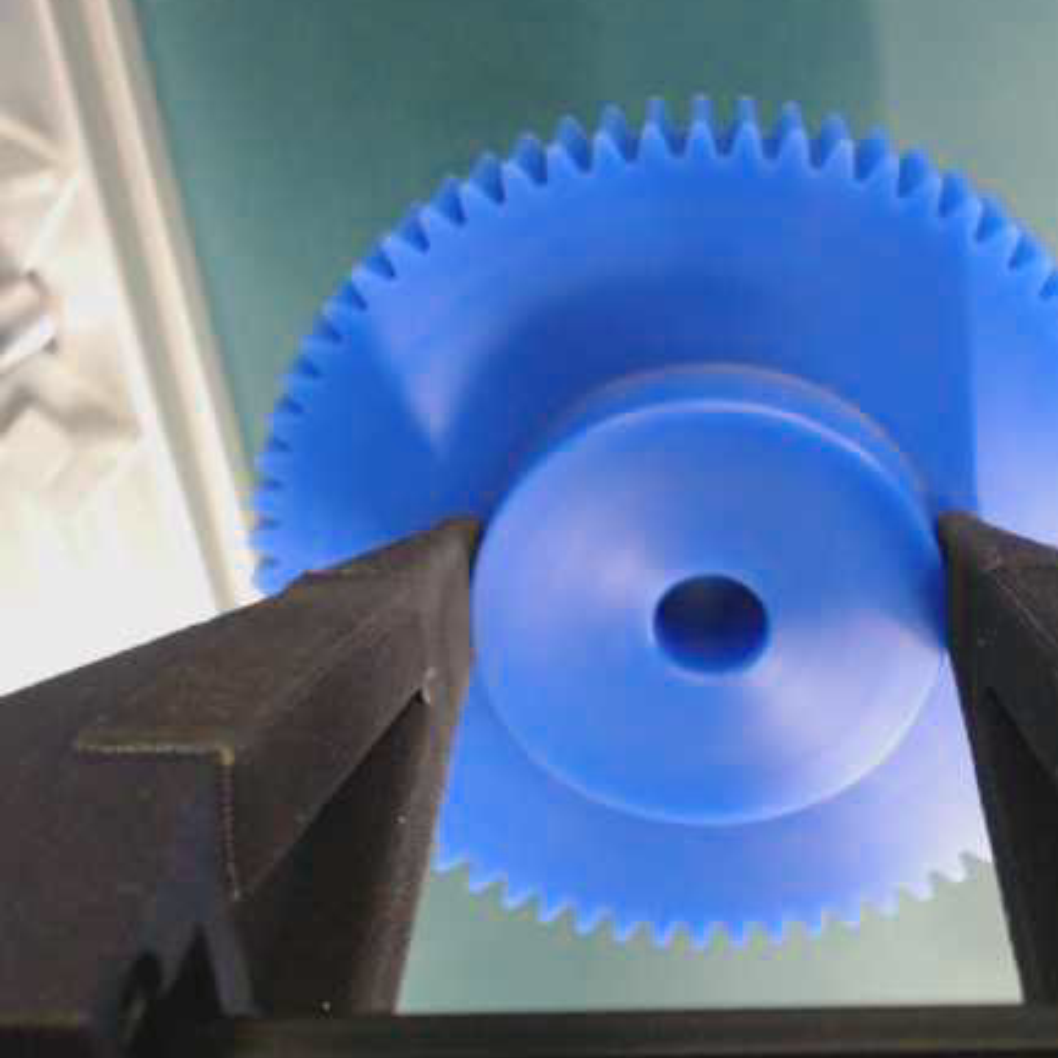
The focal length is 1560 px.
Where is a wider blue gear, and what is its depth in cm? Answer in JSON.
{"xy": [594, 379], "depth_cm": 16.3}
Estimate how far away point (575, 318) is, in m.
0.16
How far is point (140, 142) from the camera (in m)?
0.22
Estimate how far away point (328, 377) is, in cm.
16.3
